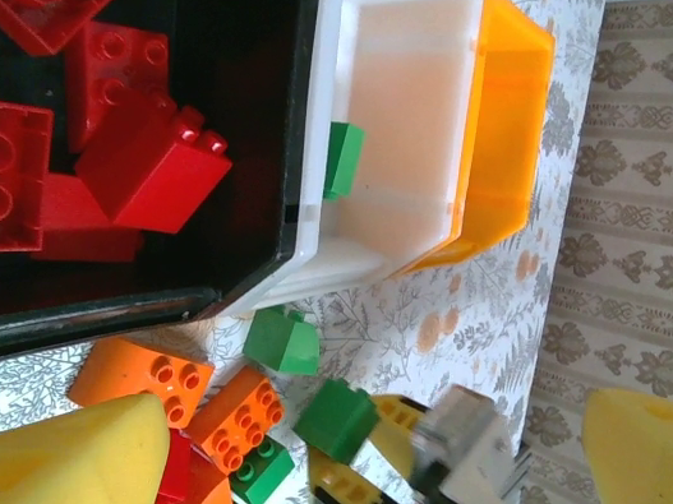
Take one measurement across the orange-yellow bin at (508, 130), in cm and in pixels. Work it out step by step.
Physical size ≈ 17.8 cm
Edges: (461, 262), (530, 20)
Size in the image = √((530 - 461)² + (262 - 20)²) = 252 px
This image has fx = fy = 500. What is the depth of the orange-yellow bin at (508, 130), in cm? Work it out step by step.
Distance from the camera = focal length × physical size / size in the image = 500 × 17.8 / 252 = 35.3 cm
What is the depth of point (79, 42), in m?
0.173
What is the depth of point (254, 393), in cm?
27.3
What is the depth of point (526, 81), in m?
0.365
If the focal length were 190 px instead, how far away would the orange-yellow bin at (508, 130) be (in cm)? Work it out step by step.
Distance from the camera = focal length × physical size / size in the image = 190 × 17.8 / 252 = 13.4 cm
